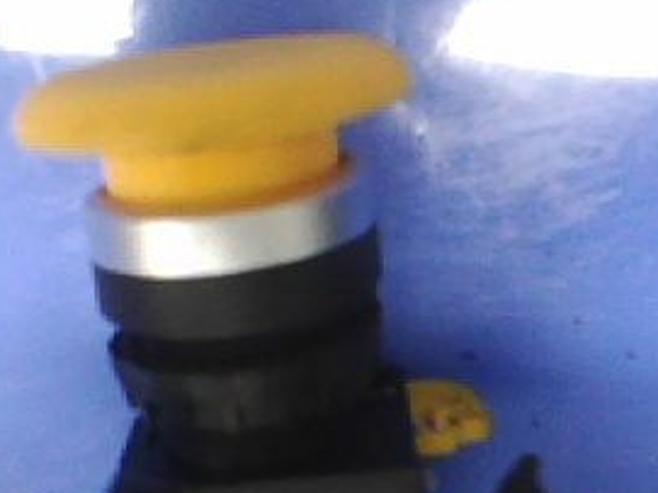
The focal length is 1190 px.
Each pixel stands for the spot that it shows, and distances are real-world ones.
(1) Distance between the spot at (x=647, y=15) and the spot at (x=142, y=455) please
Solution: 72 mm.
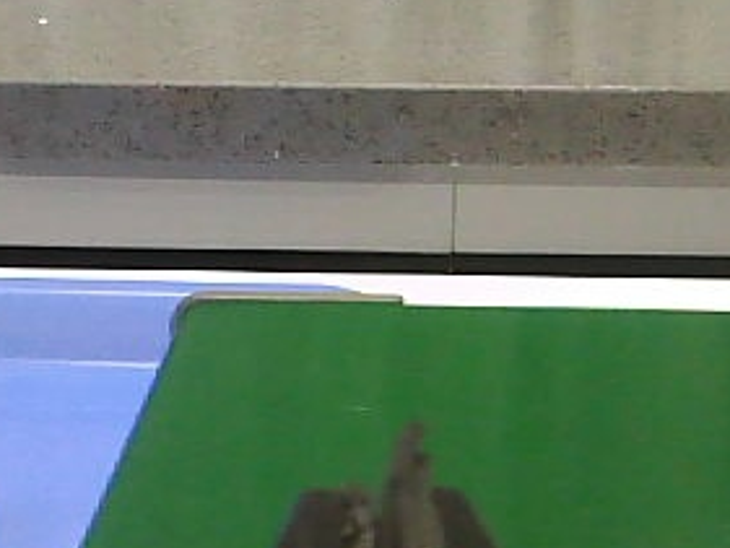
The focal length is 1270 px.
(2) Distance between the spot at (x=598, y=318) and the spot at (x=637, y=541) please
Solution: 120 mm.
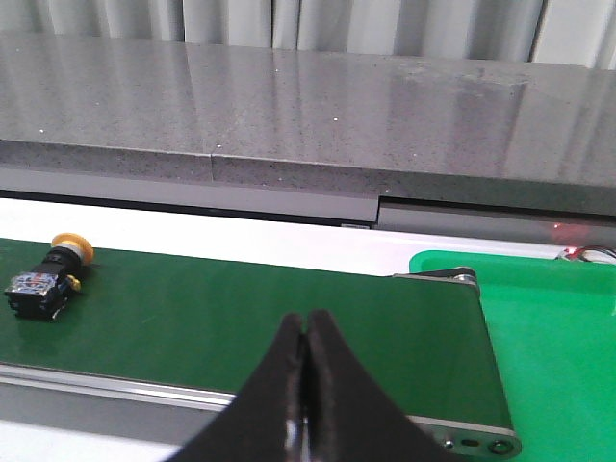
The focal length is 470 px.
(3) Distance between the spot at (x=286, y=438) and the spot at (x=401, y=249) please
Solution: 553 mm.
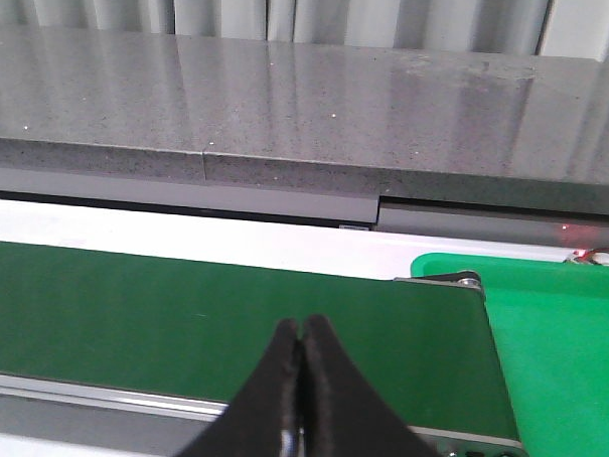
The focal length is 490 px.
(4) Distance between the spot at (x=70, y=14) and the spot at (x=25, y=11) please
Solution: 107 mm.
